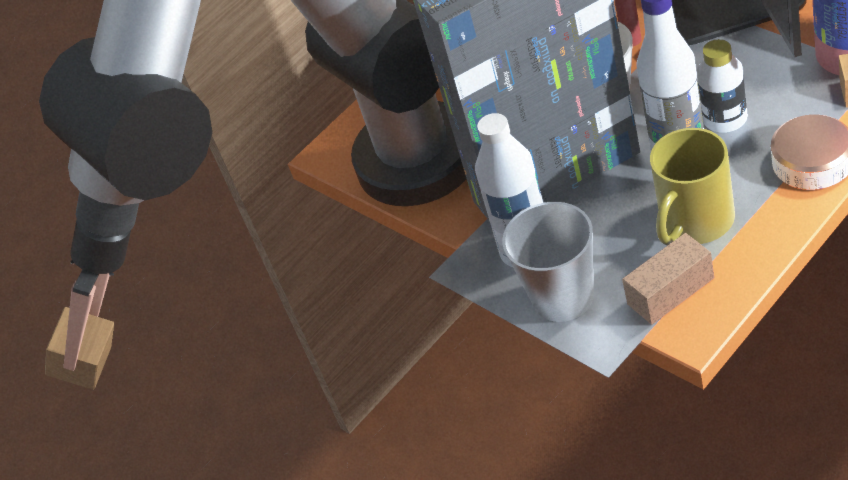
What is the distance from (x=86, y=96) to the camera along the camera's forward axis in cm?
135.3

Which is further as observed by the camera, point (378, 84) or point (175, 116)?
point (378, 84)

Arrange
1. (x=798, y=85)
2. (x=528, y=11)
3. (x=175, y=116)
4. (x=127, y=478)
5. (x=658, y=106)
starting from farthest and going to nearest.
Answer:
(x=127, y=478) → (x=798, y=85) → (x=658, y=106) → (x=528, y=11) → (x=175, y=116)

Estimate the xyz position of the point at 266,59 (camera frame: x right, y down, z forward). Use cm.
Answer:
(-19.7, -22.6, 193.1)

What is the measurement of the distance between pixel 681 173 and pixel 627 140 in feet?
0.278

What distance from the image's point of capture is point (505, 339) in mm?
2438

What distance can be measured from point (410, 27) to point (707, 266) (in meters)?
0.388

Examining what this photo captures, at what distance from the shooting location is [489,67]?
153.2 cm

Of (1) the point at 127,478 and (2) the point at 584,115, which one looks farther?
(1) the point at 127,478

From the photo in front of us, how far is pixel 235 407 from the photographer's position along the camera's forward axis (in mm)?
2472

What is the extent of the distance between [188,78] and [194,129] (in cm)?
48.0

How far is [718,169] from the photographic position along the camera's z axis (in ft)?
5.070

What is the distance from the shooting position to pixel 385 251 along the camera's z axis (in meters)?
2.273

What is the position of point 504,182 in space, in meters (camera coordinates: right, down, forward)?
(0.081, -0.058, 1.546)

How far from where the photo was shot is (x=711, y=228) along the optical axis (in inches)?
62.76

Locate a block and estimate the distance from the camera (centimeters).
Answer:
(87, 354), 155.6 centimeters

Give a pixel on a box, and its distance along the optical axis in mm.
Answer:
(668,278), 1534 mm

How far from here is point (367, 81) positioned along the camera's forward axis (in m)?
1.598

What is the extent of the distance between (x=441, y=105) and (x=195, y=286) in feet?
3.288
